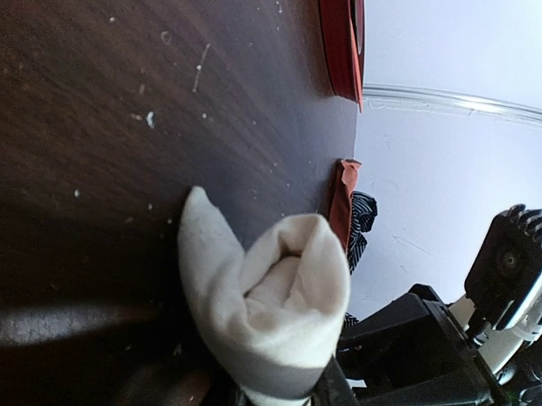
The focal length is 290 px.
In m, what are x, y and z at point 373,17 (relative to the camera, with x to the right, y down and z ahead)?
(0.289, -0.532, 0.694)

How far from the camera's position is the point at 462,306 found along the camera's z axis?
0.144m

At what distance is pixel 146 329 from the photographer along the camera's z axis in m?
0.069

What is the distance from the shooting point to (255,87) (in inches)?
4.72

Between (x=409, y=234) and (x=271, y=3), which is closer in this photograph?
(x=271, y=3)

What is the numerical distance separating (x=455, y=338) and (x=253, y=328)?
0.408 feet

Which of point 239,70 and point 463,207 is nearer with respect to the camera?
point 239,70

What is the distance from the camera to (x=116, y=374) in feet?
0.187

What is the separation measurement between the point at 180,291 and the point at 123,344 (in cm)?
2.6

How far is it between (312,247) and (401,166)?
0.739m

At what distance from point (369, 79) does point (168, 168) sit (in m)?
0.845

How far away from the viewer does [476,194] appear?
0.653 m

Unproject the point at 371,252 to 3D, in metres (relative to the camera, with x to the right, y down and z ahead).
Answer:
(0.256, 0.125, 0.713)

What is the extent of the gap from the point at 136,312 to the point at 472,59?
94.2 centimetres

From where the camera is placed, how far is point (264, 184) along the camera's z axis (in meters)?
0.144

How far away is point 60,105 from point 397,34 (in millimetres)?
889

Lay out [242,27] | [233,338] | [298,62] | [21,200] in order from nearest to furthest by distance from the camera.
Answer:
[21,200]
[233,338]
[242,27]
[298,62]

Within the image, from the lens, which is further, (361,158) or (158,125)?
(361,158)

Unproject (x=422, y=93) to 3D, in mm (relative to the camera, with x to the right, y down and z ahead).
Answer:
(432, -318, 729)

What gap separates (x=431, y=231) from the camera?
0.677 m

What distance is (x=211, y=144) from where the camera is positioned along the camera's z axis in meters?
0.093

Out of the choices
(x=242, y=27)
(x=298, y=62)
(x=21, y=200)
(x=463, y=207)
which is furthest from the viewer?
(x=463, y=207)

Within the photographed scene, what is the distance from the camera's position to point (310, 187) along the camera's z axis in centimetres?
24.5
